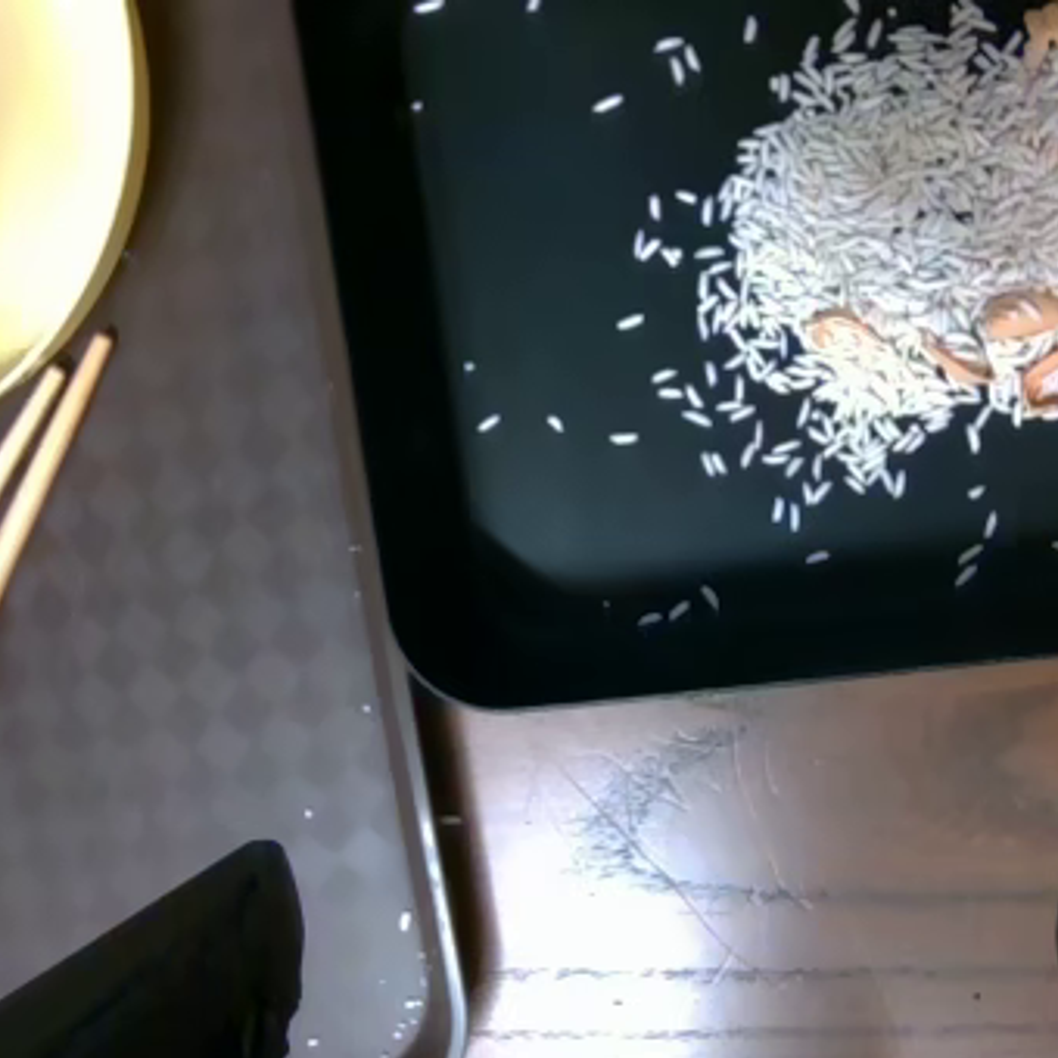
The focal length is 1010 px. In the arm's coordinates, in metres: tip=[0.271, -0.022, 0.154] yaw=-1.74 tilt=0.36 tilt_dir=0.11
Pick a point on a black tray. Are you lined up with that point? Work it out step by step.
Black tray: at (605, 636)
Going straight down, the gripper lands at: (728, 646)
Gap right in the picture ~ -0.031 m
Gap up in the picture ~ 0.000 m
Picture right, in the arm's axes = (cos(yaw), sin(yaw)) = (cos(-1.74), sin(-1.74)) = (-0.168, -0.986)
Picture up, in the arm's axes = (-sin(yaw), cos(yaw)) = (0.986, -0.168)
Move = gap right * picture right + gap up * picture up = -0.031 * (-0.168, -0.986) + 0.000 * (0.986, -0.168) = (0.005, 0.031) m
Target = tip + move = (0.271, -0.022) + (0.005, 0.031) = (0.276, 0.009) m
Length of the move = sqrt(0.005**2 + 0.031**2) = 0.031 m
Lined up (within 0.02 m)? 0.031 >= 0.02, so no
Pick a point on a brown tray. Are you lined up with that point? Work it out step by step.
Brown tray: at (266, 592)
Going straight down, the gripper lands at: (728, 646)
Gap right in the picture ~ -0.123 m
Gap up in the picture ~ 0.009 m
Picture right, in the arm's axes = (cos(yaw), sin(yaw)) = (cos(-1.74), sin(-1.74)) = (-0.168, -0.986)
Picture up, in the arm's axes = (-sin(yaw), cos(yaw)) = (0.986, -0.168)
Move = gap right * picture right + gap up * picture up = -0.123 * (-0.168, -0.986) + 0.009 * (0.986, -0.168) = (0.030, 0.120) m
Target = tip + move = (0.271, -0.022) + (0.030, 0.120) = (0.301, 0.098) m
Length of the move = sqrt(0.030**2 + 0.120**2) = 0.124 m
Lined up (within 0.02 m)? 0.124 >= 0.02, so no
